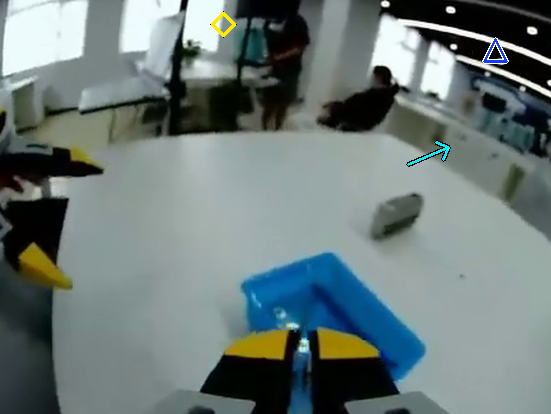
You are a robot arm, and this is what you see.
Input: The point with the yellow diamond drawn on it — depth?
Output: 339cm
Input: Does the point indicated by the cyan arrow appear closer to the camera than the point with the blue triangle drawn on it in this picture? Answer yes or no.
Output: Yes
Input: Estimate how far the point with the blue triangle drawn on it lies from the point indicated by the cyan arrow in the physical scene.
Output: 373cm
